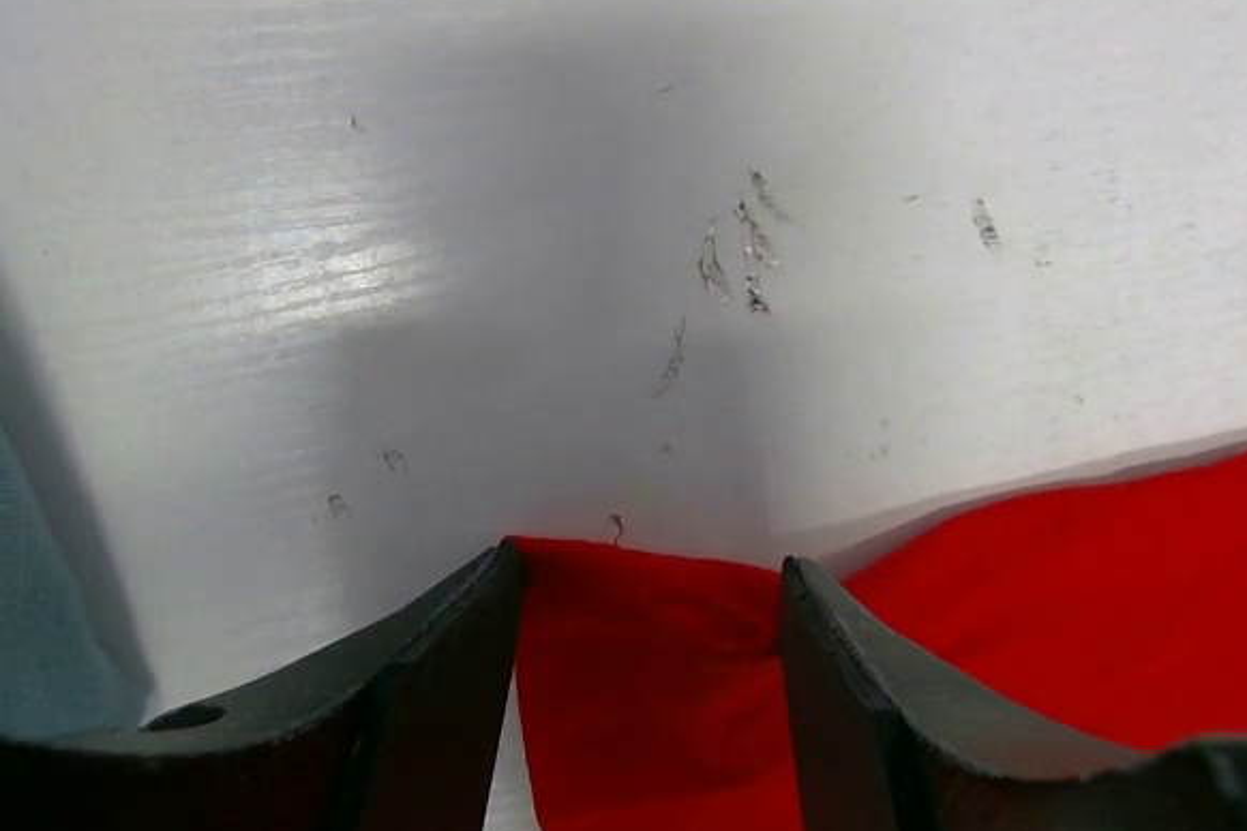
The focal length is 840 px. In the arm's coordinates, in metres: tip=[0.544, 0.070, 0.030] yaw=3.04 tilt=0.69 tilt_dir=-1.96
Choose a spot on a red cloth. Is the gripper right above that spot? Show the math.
Red cloth: at (1153, 611)
Spot straight below the gripper: (639, 554)
Offset right in the picture ≈ 0.120 m
Offset up in the picture ≈ -0.022 m
Picture right, in the arm's axes = (cos(yaw), sin(yaw)) = (cos(3.04), sin(3.04)) = (-0.995, 0.101)
Picture up, in the arm's axes = (-sin(yaw), cos(yaw)) = (-0.101, -0.995)
Move = offset right · picture right + offset up · picture up = 0.120 · (-0.995, 0.101) + (-0.022) · (-0.101, -0.995) = (-0.117, 0.034) m
New position = tip + move = (0.544, 0.070) + (-0.117, 0.034) = (0.427, 0.104) m
Length of the move = √((-0.117)² + 0.034²) = 0.122 m
Lined up (within 0.02 m)? 0.122 ≥ 0.02, so no
